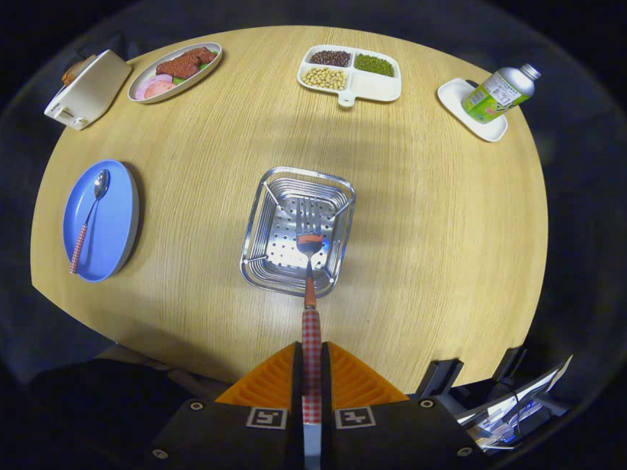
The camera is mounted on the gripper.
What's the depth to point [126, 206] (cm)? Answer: Close to 26.1 cm.
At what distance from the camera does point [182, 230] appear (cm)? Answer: Roughly 27.1 cm.
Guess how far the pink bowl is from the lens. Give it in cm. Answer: The camera can't see the pink bowl from here.
